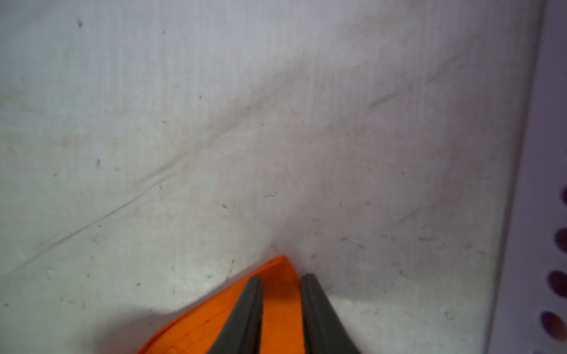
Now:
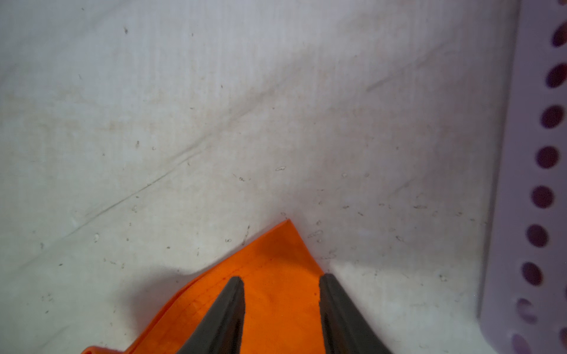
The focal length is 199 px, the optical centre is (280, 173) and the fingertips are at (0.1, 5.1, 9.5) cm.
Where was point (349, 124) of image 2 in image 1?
[349, 144]
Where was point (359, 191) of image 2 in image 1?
[360, 220]
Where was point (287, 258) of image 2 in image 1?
[280, 297]
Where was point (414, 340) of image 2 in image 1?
out of view
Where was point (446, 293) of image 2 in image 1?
[451, 332]
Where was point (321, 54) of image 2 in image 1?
[319, 63]
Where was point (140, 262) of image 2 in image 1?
[105, 301]
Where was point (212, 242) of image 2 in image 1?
[191, 279]
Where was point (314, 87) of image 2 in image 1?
[310, 101]
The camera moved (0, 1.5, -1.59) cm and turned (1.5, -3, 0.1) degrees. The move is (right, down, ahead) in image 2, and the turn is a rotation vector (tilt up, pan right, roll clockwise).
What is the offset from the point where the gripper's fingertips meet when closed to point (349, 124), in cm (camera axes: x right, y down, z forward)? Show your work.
Match in image 1: (349, 144)
Lens distortion: small
Corrected for the turn = (349, 144) rotated by (-1.5, 3, -0.1) degrees = (361, 149)
Shift in y = 149 - 124 = 25 px
Pixels from centre = 149 - 173 = -24 px
Depth = (focal length × move down - pixels from centre × move ahead) / shift = (199 × 1.5 - (-24) × (-1.59)) / 25 = (298.5 - 38.16) / 25 = 260.34 / 25 = 10.4 cm
Right of the camera ≈ 3.6 cm
Down from the camera ≈ -2.4 cm
Offset = (right, down, depth) - fingertips = (3.6, -2.4, 10.4) - (0.1, 5.1, 9.5) = (3.5, -7.5, 0.9) cm
Would the fingertips close on that exact spot? no
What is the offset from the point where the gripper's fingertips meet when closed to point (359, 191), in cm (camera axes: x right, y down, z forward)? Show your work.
Match in image 1: (360, 220)
Lens distortion: small
Corrected for the turn = (360, 220) rotated by (-1.5, 3, -0.1) degrees = (373, 227)
Shift in y = 227 - 191 = 36 px
Pixels from centre = 227 - 173 = 54 px
Depth = (focal length × move down - pixels from centre × move ahead) / shift = (199 × 1.5 - 54 × (-1.59)) / 36 = (298.5 - (-85.86)) / 36 = 384.36 / 36 = 10.7 cm
Right of the camera = (x - centre x) × depth / focal length = (359 - 280) × 10.7 / 199 = 4.2 cm
Down from the camera = (y - centre y) × depth / focal length = (191 - 173) × 10.7 / 199 = 1.0 cm
Offset = (right, down, depth) - fingertips = (4.2, 1.0, 10.7) - (0.1, 5.1, 9.5) = (4.1, -4.1, 1.2) cm
Would the fingertips close on that exact spot? no
